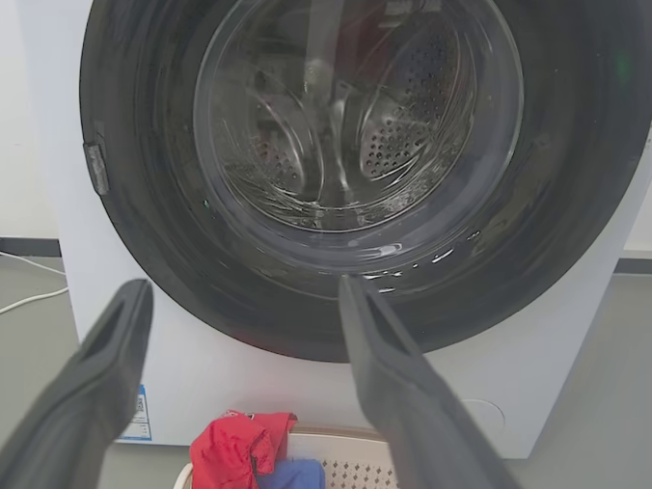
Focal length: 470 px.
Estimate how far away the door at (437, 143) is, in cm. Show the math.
Real span ~ 48.9 cm
Endpoints: (84, 143), (644, 143)
Span in pixels = 644 - 84 = 560 px
Depth = focal length * real span / span in pixels = 470 * 48.9 / 560 = 41.0 cm
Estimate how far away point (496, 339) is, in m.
0.555
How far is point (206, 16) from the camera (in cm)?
40.0
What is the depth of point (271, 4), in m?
0.411
